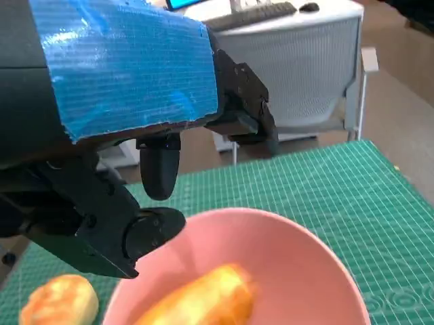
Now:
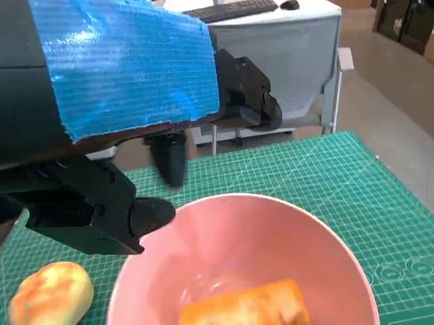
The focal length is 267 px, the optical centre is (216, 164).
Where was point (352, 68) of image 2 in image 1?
[376, 69]
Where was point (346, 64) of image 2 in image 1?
[370, 66]
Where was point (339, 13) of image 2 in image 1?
[360, 13]
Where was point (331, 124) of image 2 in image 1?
[356, 129]
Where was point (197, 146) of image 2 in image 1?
[220, 153]
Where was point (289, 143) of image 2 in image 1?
[301, 153]
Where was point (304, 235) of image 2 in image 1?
[303, 258]
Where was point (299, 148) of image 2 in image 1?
[311, 159]
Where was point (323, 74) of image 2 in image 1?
[345, 77]
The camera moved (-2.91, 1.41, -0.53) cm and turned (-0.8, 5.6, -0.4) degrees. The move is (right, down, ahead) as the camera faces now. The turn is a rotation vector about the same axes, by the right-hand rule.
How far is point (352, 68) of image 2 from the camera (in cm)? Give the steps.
In image 1: (376, 69)
Lens distortion: small
With the camera's turn undone = (376, 69) rotated by (0.8, -5.6, 0.4) degrees = (344, 71)
Parallax in x = 344 - 352 = -8 px, too small to triangulate
Depth by eye ≈ 93.7 cm
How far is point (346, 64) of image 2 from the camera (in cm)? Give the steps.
In image 1: (370, 66)
Lens distortion: small
With the camera's turn undone = (370, 66) rotated by (0.8, -5.6, 0.4) degrees = (338, 68)
Parallax in x = 338 - 346 = -8 px, too small to triangulate
Depth by eye ≈ 94.7 cm
